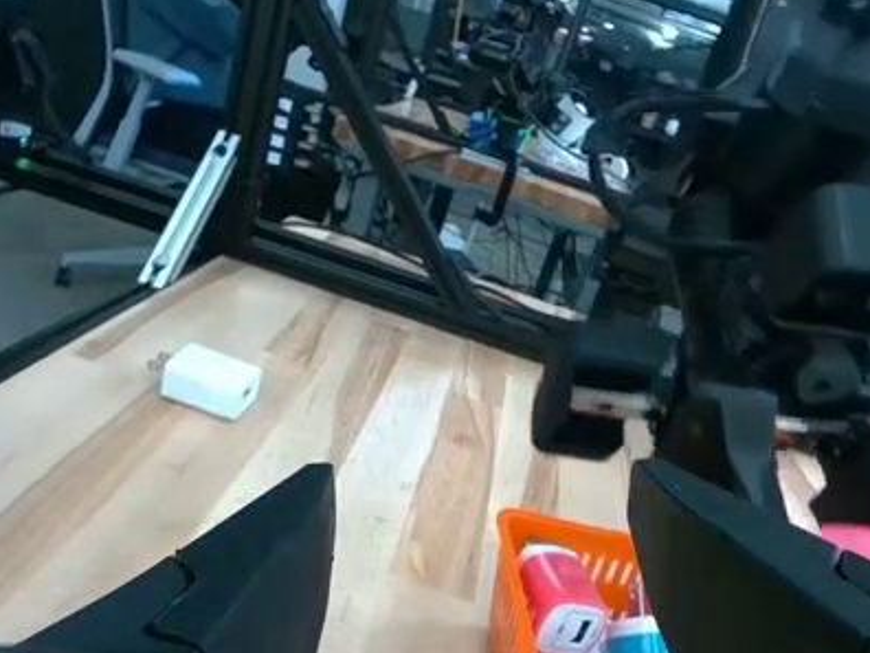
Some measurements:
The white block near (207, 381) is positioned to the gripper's left.
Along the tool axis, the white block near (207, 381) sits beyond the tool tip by 0.288 m.
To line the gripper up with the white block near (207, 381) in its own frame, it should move 0.139 m left and 0.091 m down.
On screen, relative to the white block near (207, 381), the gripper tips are lower.
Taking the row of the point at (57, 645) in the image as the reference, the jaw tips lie above it.
